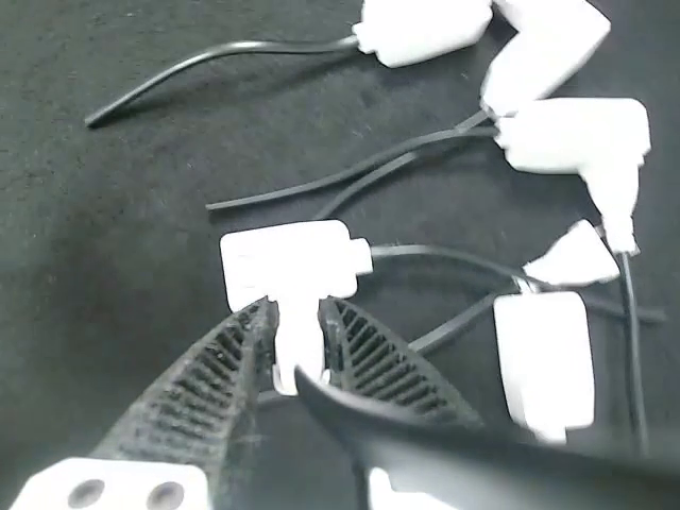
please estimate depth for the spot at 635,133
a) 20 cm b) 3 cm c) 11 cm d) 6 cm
a)
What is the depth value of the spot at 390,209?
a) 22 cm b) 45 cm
a)
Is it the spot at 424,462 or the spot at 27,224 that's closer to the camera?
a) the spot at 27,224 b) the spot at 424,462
b)
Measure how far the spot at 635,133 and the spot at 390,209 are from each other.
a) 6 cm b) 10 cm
b)
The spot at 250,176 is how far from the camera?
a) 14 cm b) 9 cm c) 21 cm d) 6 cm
c)
